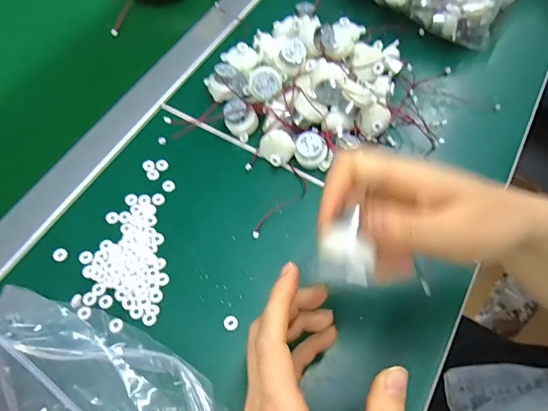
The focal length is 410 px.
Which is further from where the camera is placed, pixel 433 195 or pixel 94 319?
pixel 94 319

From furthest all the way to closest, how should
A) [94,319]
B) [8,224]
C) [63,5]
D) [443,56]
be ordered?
[63,5]
[443,56]
[8,224]
[94,319]

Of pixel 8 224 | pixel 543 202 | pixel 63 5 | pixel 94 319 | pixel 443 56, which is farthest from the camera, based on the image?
pixel 63 5

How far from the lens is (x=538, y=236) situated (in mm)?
254

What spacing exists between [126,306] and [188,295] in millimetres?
50

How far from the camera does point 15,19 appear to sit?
673mm

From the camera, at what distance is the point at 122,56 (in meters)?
0.774

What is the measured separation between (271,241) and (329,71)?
165mm

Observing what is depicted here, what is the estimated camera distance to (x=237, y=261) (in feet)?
1.182

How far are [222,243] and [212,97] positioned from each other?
16.5 centimetres

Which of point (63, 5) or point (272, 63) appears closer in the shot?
point (272, 63)

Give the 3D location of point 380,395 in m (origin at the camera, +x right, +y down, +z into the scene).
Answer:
(0.055, 0.098, 0.215)

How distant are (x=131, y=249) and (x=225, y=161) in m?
0.120

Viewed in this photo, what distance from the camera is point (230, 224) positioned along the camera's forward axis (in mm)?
376

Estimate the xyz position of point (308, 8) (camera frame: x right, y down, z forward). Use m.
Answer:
(0.040, -0.226, 0.476)

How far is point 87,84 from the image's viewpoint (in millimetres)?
768

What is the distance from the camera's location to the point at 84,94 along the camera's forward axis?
0.768 metres

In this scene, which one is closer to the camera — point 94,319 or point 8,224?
point 94,319

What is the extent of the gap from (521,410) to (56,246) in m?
0.432

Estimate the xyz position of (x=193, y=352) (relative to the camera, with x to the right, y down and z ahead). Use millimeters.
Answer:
(-62, 113, 321)

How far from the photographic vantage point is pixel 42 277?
34.8 cm

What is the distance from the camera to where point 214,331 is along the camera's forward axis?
330mm

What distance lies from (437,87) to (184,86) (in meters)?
0.276
